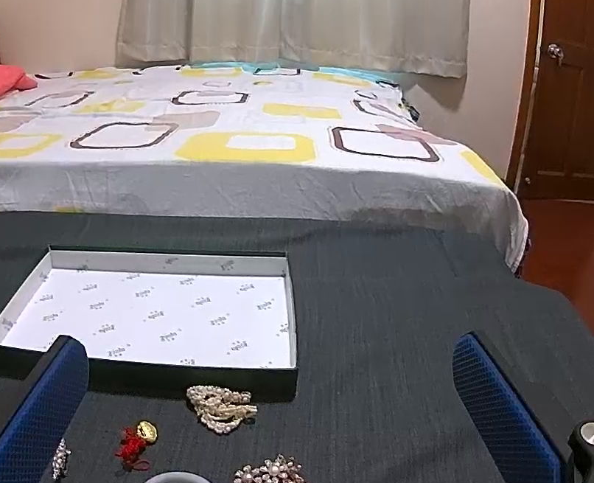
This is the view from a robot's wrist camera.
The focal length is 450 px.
What is the distance between the camera and point (154, 197)?

Approximately 75.4 centimeters

What is the distance between the camera and point (180, 332)?

Approximately 46.5 centimeters

What is the distance between the camera and point (409, 446)?

Approximately 34.9 centimeters

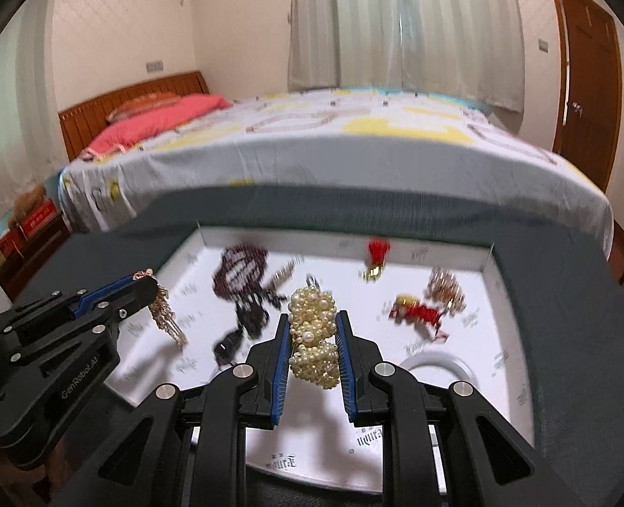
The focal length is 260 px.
What is the distance between the camera and point (194, 122)?

Approximately 102.3 centimeters

What is the distance between the camera and point (161, 210)?

Approximately 43.8 centimeters

What is the distance between the camera and point (470, 292)?

Approximately 20.5 centimeters

